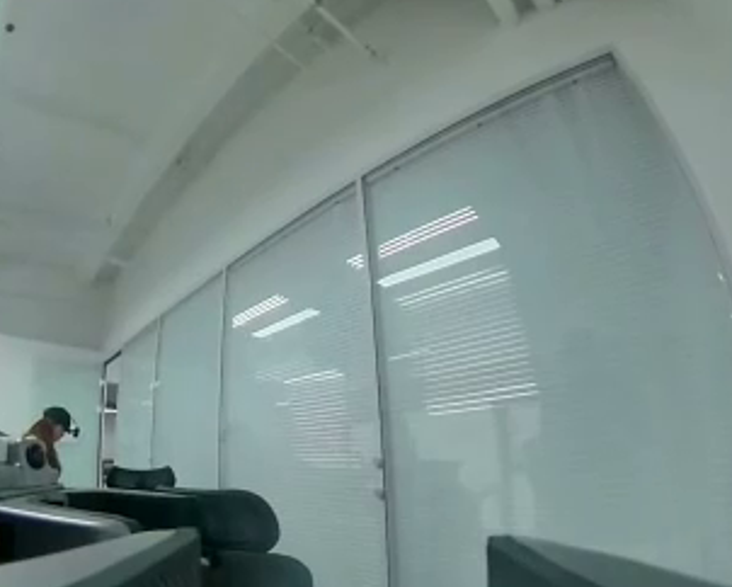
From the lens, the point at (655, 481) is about 27.1 inches away.
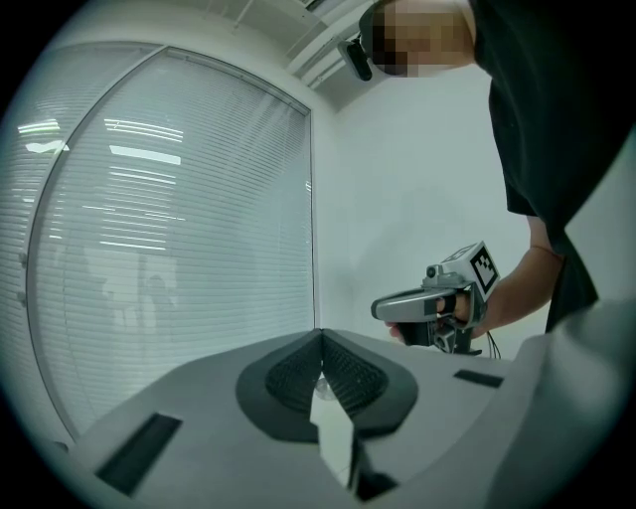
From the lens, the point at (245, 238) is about 19.7 inches away.
